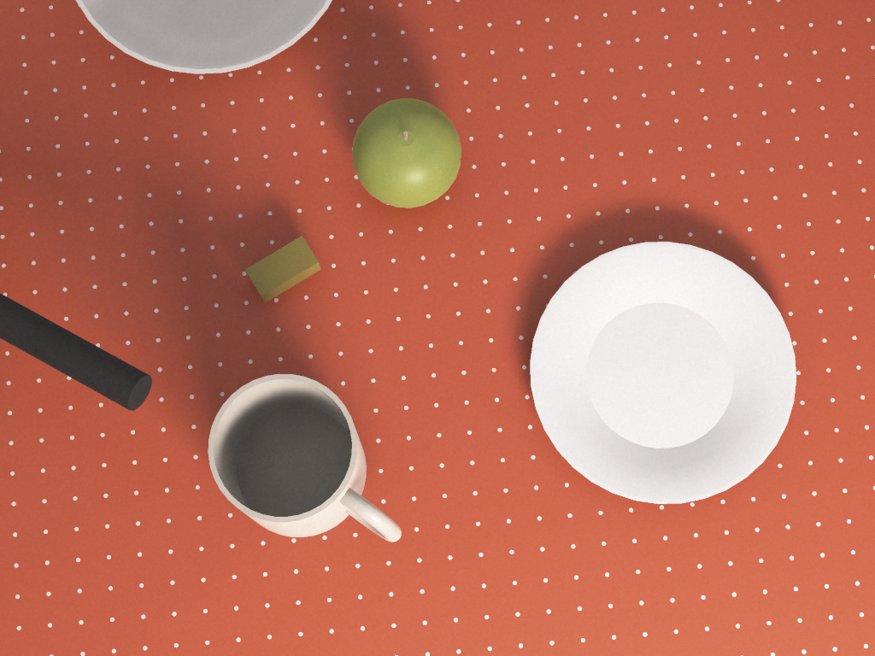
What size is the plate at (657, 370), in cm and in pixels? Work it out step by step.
True span ~ 16.1 cm
Edges: (536, 330), (790, 415)
Span in pixels = sqrt((790 - 536)**2 + (415 - 330)**2) = 268 px
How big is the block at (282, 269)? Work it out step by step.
True span ~ 4.0 cm
Edges: (255, 286), (311, 252)
Span in pixels = sqrt((311 - 255)**2 + (286 - 252)**2) = 66 px
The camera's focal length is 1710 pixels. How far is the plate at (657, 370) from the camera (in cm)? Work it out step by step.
Distance = focal length * true span / span in pixels = 1710 * 16.1 / 268 = 102.7 cm
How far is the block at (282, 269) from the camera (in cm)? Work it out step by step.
Distance = focal length * true span / span in pixels = 1710 * 4.0 / 66 = 103.6 cm
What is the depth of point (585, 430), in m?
1.035
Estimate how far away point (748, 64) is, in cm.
109.0
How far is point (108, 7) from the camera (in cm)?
106.8
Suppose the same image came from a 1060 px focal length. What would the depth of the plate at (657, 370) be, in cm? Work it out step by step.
Distance = focal length * true span / span in pixels = 1060 * 16.1 / 268 = 63.7 cm
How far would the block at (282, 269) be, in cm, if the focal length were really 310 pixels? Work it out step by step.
Distance = focal length * true span / span in pixels = 310 * 4.0 / 66 = 18.8 cm
